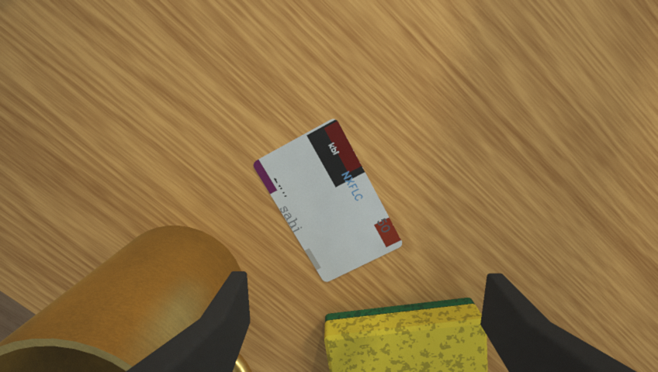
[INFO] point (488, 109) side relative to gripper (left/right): Right
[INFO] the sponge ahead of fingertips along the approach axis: 59 millimeters
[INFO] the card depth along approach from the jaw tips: 83 millimeters
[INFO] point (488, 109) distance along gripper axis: 86 millimeters
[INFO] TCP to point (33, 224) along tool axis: 83 millimeters
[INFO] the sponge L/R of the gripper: Right
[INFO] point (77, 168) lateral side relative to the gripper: Left
